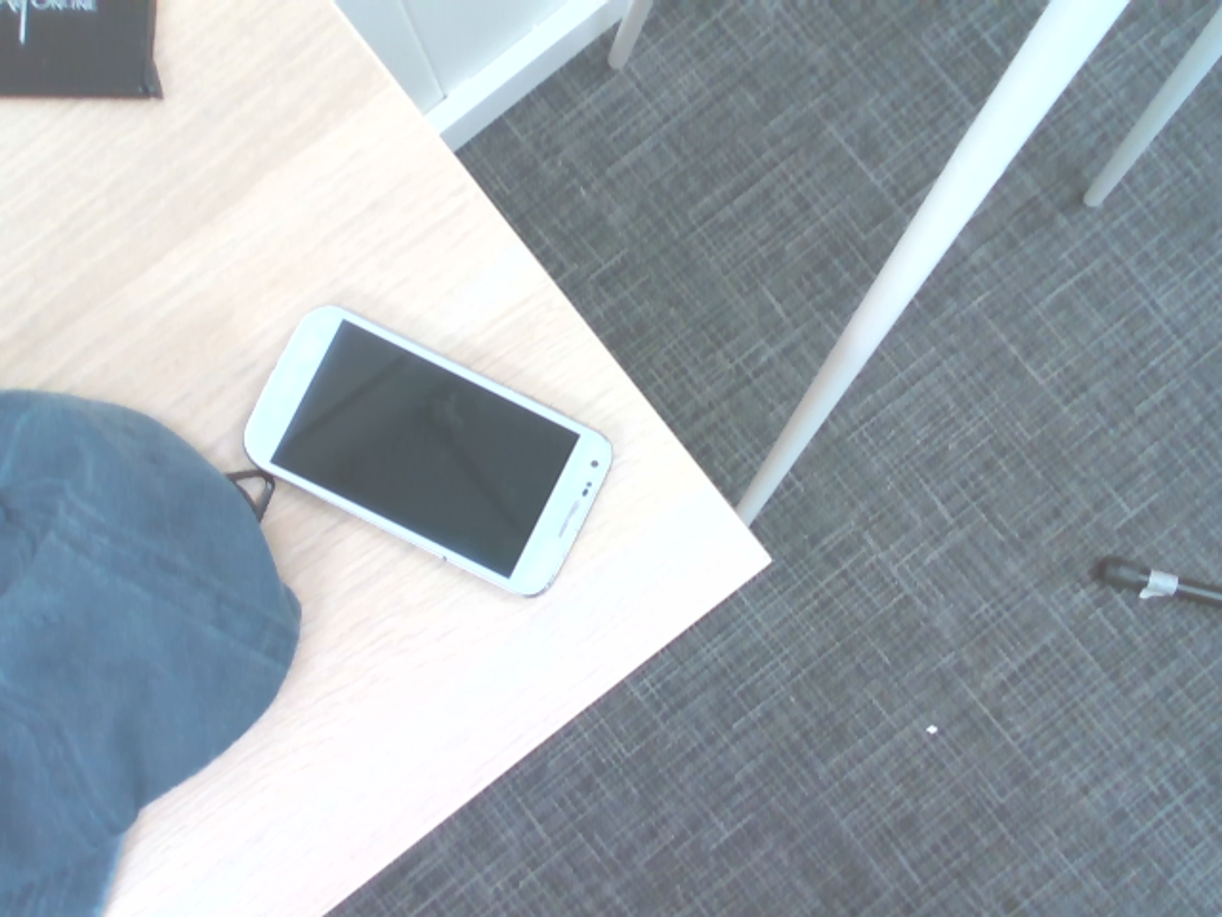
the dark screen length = 3.8 in.
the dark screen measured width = 2.3 in.
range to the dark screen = 17.0 in.
